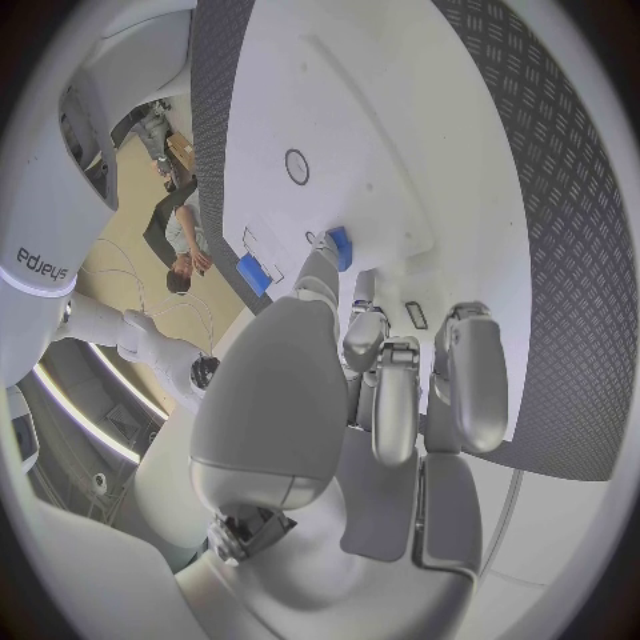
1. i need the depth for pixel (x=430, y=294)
4.1 inches.
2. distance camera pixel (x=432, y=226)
3.3 inches.
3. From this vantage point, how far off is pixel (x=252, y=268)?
10.3 inches.
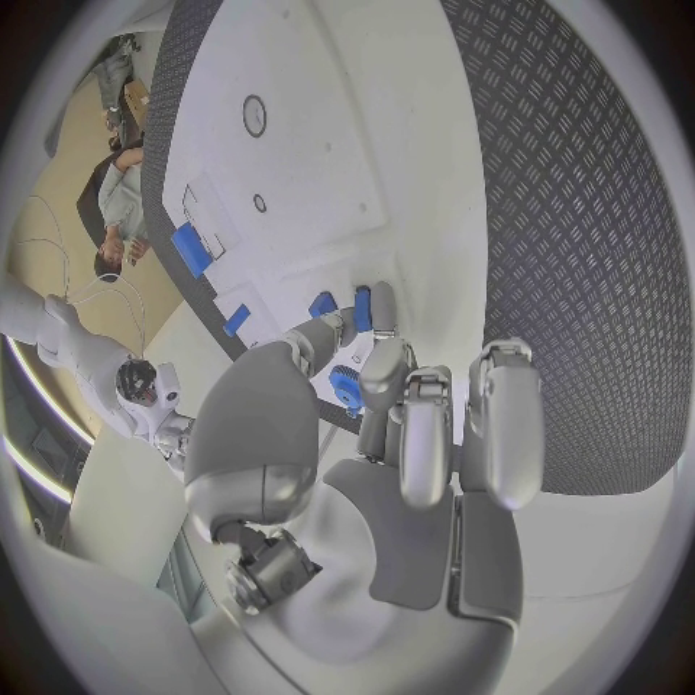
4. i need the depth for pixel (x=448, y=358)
5.6 inches.
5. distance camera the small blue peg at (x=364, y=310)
4.8 inches.
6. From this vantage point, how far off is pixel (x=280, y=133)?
3.2 inches.
